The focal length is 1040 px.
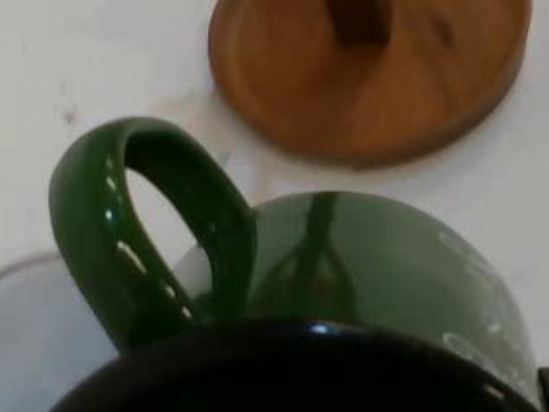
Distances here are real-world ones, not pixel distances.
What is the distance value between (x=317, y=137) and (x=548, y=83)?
0.101m

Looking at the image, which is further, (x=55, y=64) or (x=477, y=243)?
(x=55, y=64)

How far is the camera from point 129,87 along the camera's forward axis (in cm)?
52.4

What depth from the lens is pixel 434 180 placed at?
0.435 meters

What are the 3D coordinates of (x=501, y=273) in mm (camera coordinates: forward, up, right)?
(400, -26, 88)

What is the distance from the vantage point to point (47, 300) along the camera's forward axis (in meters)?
0.361

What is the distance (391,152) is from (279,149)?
0.189 feet

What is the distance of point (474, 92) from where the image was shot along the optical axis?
0.436 m

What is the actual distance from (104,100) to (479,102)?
0.193m

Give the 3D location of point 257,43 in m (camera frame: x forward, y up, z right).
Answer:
(0.484, 0.074, -0.008)

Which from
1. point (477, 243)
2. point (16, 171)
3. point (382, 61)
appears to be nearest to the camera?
point (477, 243)

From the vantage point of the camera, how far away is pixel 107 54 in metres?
0.541

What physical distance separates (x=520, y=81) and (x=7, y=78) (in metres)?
0.266

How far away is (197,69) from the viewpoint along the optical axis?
1.692 feet

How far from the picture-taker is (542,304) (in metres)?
0.389

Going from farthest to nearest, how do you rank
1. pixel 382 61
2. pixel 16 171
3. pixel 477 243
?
pixel 16 171
pixel 382 61
pixel 477 243

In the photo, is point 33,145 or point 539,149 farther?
point 33,145

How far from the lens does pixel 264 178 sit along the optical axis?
465 millimetres

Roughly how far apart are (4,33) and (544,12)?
11.26 inches

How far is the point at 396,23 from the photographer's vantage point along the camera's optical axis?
46.9 cm

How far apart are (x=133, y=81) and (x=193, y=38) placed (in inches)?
1.45

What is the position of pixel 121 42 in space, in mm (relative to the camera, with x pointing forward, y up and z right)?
(543, 83, -78)
